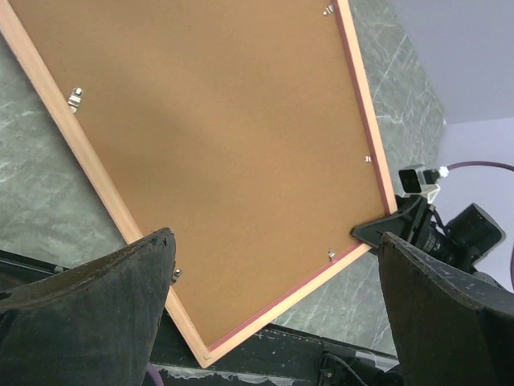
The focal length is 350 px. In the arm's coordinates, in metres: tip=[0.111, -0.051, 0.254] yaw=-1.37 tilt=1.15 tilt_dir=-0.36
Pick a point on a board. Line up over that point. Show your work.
Board: pixel (222, 128)
Spot straight below the gripper: (72, 211)
Offset right in the image ≈ 0.121 m
Offset up in the image ≈ 0.086 m
Image right, in the arm's axes = (cos(yaw), sin(yaw)) = (cos(-1.37), sin(-1.37)) = (0.199, -0.980)
Image up, in the arm's axes = (-sin(yaw), cos(yaw)) = (0.980, 0.199)
Move = offset right × image right + offset up × image up = 0.121 × (0.199, -0.980) + 0.086 × (0.980, 0.199) = (0.108, -0.101) m
Goal = tip + move = (0.111, -0.051) + (0.108, -0.101) = (0.219, -0.152) m
Length of the move = √(0.108² + (-0.101)²) = 0.148 m
Already lined up (within 0.02 m)? 0.148 ≥ 0.02, so no
